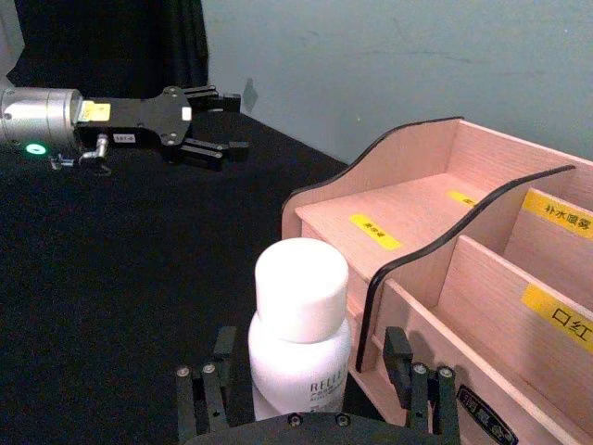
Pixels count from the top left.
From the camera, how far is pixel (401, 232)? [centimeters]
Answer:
27.1
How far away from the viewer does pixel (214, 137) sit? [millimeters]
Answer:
706
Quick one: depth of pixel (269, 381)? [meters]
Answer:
0.146
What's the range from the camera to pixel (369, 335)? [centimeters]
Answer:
23.4
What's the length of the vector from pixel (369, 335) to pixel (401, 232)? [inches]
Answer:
3.2
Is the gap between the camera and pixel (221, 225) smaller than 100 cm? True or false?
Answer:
true
